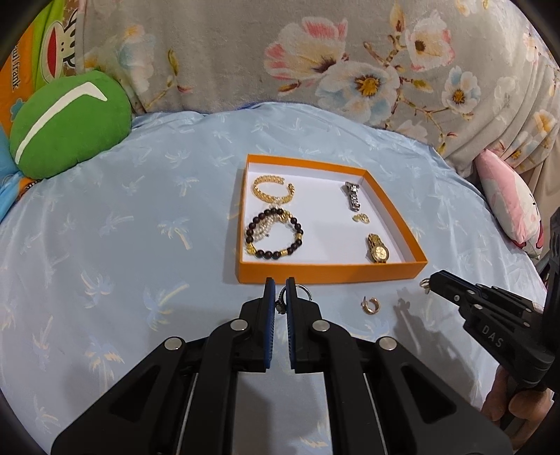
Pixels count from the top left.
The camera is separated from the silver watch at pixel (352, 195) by 32 cm.
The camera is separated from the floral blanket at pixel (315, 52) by 36 cm.
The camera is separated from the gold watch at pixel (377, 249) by 23 cm.
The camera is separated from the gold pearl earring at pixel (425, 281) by 17 cm.
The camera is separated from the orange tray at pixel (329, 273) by 19 cm.
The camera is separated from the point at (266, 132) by 43 cm.
